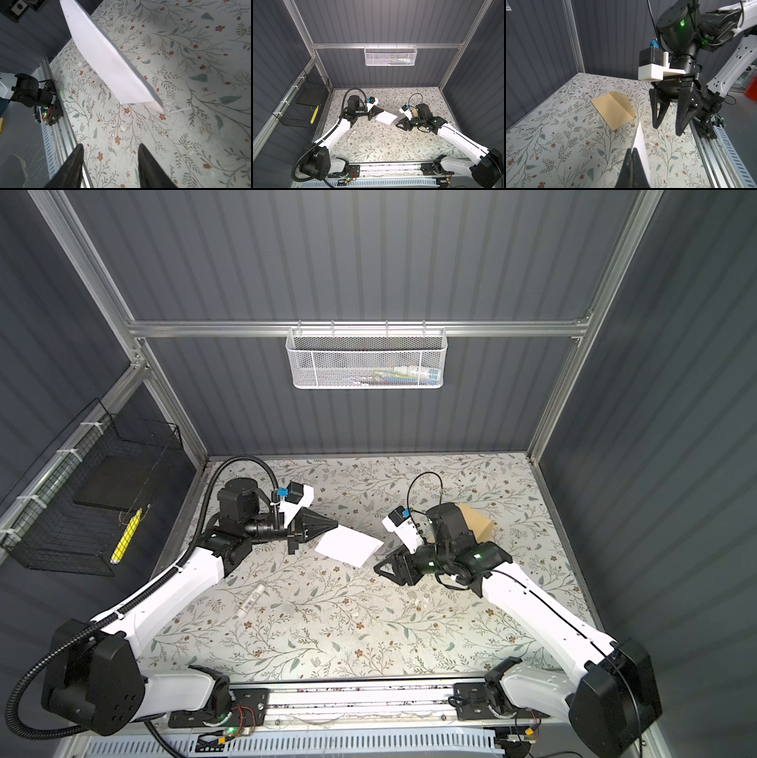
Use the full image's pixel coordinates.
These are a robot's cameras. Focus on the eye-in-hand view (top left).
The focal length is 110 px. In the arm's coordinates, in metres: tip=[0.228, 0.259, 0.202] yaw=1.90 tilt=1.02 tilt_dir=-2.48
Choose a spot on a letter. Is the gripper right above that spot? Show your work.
Letter: at (107, 57)
Going straight down, the gripper lands at: (151, 147)
Gap right in the picture ≈ 0.015 m (measured parallel to the ground, though from here the point appears left of the landing spot)
Gap up in the picture ≈ 0.065 m
Picture right, in the arm's axes = (cos(yaw), sin(yaw)) = (cos(1.90), sin(1.90)) = (-0.323, 0.946)
Picture up, in the arm's axes = (-sin(yaw), cos(yaw)) = (-0.946, -0.323)
Move = gap right · picture right + gap up · picture up = 0.015 · (-0.323, 0.946) + 0.065 · (-0.946, -0.323) = (-0.066, -0.007) m
Goal = tip + move = (0.228, 0.259) + (-0.066, -0.007) = (0.162, 0.252) m
Distance to move = √((-0.066)² + (-0.007)²) = 0.066 m
Lined up (within 0.02 m)? 0.066 ≥ 0.02, so no
